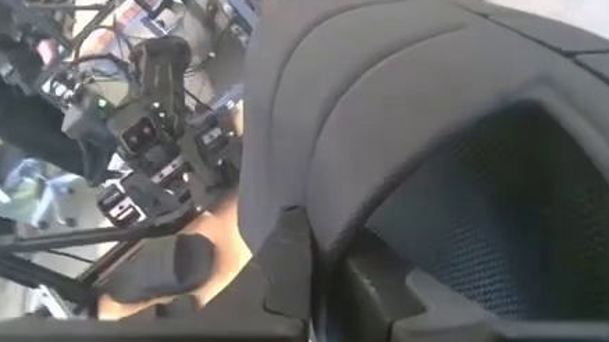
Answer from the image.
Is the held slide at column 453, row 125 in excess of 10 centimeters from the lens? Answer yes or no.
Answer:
No
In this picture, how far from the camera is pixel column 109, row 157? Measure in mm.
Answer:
553 millimeters
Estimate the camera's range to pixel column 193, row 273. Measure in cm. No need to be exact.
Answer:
71 centimeters
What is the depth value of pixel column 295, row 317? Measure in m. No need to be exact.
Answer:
0.06 meters
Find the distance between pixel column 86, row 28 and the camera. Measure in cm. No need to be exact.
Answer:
212 centimeters
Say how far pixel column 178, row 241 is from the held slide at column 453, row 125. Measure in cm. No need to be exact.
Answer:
71 centimeters
